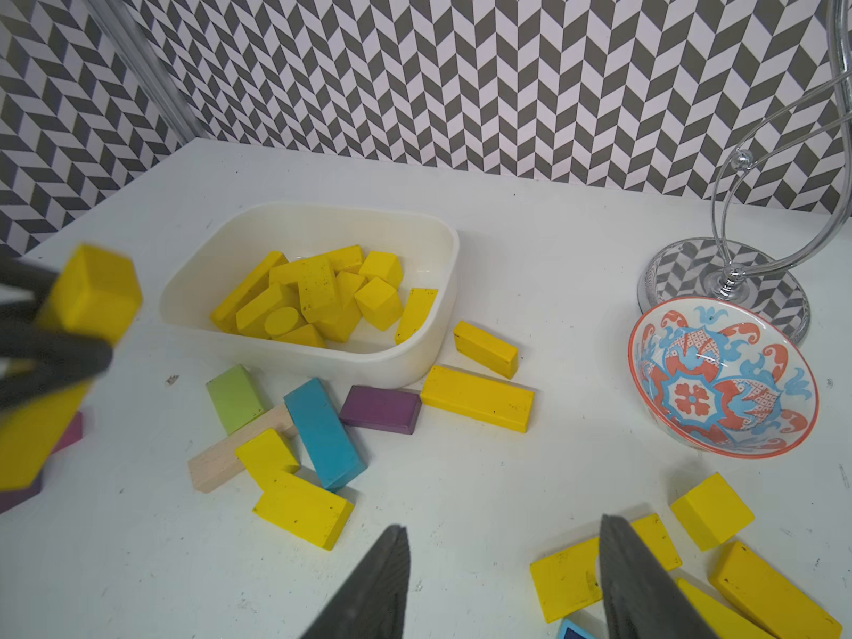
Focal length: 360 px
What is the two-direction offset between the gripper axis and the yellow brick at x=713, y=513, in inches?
Go 5.6 in right and 4.2 in down.
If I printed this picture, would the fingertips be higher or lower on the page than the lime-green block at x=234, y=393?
In the picture, the fingertips appear lower than the lime-green block at x=234, y=393.
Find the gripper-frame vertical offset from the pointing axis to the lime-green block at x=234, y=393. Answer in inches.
You'd move 3.6 in down.
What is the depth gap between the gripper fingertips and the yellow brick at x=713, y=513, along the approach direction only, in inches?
3.7 in from the fingertips.
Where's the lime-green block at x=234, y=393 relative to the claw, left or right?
Left, that's it.
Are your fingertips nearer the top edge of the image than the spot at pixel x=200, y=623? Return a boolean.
True.
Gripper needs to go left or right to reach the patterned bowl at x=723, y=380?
Easy: right.
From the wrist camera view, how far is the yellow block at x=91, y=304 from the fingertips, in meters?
Around 0.155 m, I'd say.
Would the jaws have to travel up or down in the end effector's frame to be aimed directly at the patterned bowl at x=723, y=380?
Shift down.
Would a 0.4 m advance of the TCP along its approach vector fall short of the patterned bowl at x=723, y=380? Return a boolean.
false
